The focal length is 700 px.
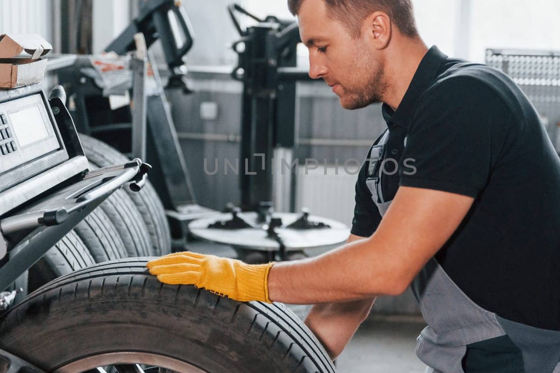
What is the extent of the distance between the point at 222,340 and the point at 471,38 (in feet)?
10.2

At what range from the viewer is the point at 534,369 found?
1182 mm

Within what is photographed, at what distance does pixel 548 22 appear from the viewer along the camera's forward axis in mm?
3596

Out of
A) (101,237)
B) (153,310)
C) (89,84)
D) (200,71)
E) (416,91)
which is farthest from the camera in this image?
(200,71)

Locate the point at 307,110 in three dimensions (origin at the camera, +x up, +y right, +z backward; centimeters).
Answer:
(41, 15, -373)

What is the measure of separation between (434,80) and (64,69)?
2018mm

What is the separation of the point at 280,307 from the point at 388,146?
1.19ft

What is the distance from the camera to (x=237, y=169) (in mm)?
3900

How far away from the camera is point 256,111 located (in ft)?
9.82

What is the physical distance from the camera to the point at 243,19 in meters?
3.93

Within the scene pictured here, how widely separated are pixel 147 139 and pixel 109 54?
0.54 meters

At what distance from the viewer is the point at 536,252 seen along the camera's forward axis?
3.70 ft

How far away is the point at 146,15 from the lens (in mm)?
3117

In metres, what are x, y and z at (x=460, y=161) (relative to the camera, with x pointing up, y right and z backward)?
(0.04, 0.27, -1.03)

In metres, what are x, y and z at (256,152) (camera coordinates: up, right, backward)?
(0.15, -0.10, -3.03)

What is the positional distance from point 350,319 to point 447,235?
38 cm

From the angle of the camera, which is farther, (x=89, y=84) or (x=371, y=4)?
(x=89, y=84)

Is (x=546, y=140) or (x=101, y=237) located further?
(x=101, y=237)

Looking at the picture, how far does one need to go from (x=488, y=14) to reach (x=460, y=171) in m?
2.91

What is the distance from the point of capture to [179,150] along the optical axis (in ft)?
10.7

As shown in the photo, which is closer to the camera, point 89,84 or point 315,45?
point 315,45

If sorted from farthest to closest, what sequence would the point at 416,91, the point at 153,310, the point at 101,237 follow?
the point at 101,237 → the point at 416,91 → the point at 153,310

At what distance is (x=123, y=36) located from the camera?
3.15 m
